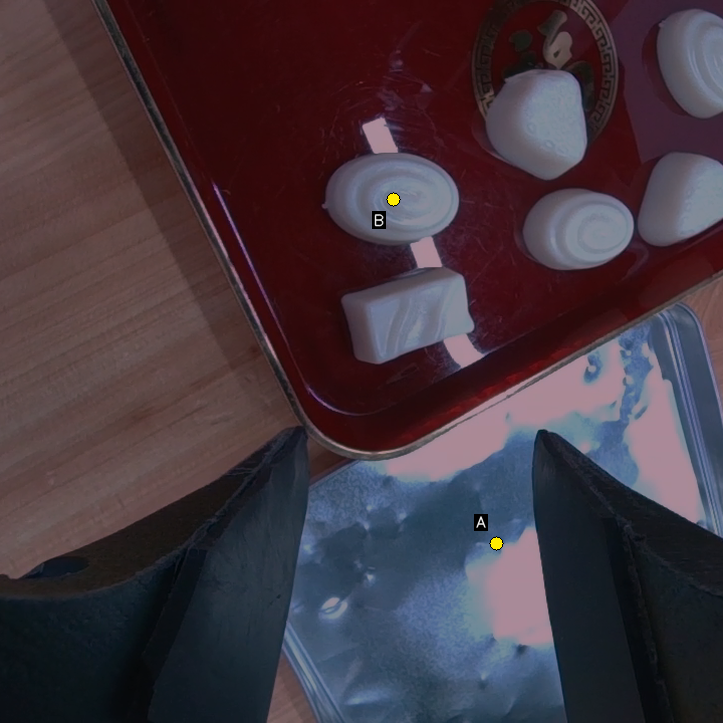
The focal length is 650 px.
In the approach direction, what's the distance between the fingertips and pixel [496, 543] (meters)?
~0.024 m
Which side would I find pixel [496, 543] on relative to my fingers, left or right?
right
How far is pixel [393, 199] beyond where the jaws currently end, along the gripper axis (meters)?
~0.072 m
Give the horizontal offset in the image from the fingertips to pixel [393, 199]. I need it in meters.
0.008 m to the left
